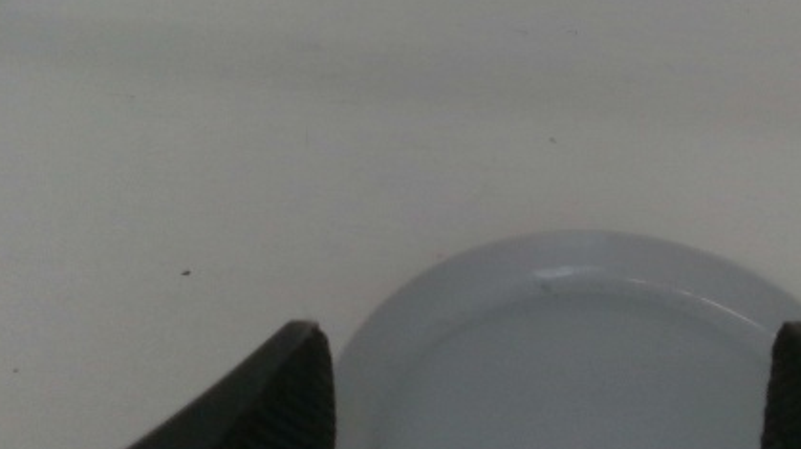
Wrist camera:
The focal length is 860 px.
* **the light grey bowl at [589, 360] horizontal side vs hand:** Right
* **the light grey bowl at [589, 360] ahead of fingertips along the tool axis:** 16.5 cm
